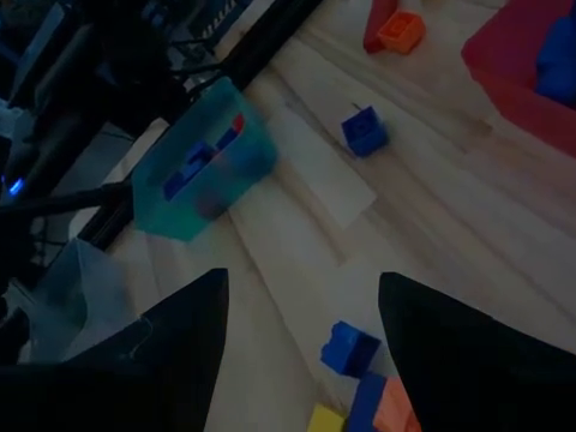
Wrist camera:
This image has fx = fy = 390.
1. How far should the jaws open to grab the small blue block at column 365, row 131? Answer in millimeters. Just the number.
34
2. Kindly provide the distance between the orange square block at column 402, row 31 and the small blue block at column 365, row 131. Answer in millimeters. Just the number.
115
